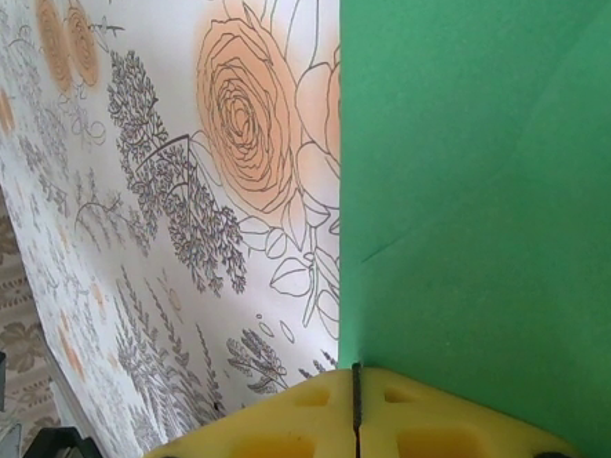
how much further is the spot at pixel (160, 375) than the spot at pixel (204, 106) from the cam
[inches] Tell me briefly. Depth difference is 4 inches.
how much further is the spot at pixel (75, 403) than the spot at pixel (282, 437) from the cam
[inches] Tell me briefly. Depth difference is 19 inches.
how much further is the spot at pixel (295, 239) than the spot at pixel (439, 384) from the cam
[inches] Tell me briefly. Depth difference is 1 inch.
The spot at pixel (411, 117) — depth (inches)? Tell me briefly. It's 3 inches away.
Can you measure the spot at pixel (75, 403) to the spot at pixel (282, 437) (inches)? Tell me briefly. That's roughly 21 inches.
